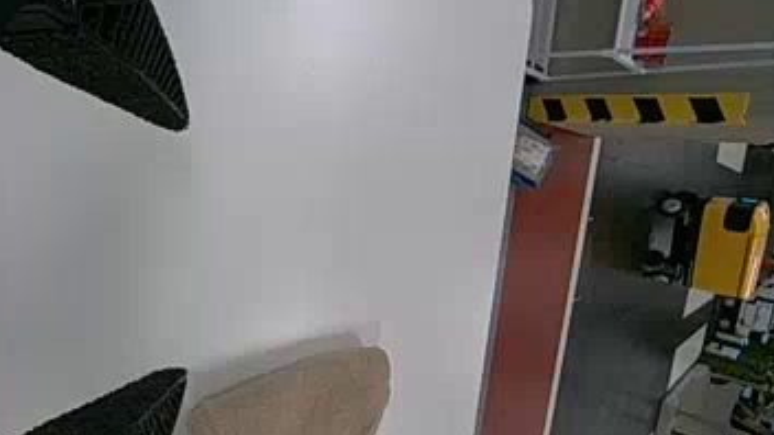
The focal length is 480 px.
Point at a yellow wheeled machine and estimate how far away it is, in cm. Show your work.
Location: (706, 240)
Edges: (698, 286), (715, 198)
Apparent size = √((715 − 698)² + (286 − 198)²) = 90 px
Actual size ≈ 71.1 cm
Depth = focal length × actual size / apparent size = 480 × 71.1 / 90 = 379.2 cm
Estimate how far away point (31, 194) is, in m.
0.227
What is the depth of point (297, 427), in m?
0.364
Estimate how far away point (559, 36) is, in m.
1.999
